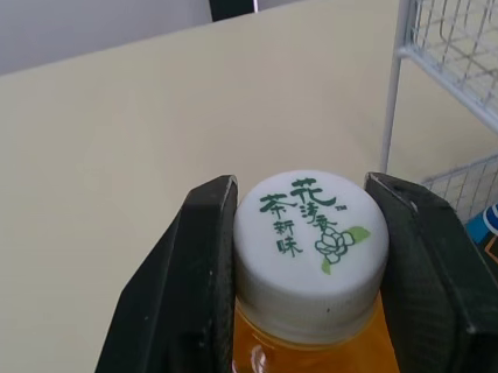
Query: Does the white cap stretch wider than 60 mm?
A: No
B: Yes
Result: A
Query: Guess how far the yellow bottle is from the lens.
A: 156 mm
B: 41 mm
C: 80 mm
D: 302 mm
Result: C
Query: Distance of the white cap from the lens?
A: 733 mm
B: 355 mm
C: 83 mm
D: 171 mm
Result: C
